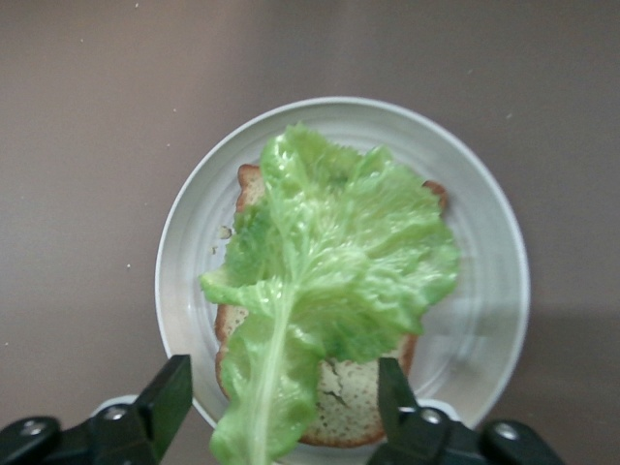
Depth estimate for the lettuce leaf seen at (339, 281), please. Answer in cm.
17.4 centimetres
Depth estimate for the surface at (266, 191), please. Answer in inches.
7.4 inches
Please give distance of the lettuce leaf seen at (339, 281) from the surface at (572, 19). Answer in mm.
191 millimetres
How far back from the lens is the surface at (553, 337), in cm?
19.0 centimetres
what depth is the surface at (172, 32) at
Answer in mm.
268 millimetres
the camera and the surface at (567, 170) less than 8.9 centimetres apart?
no
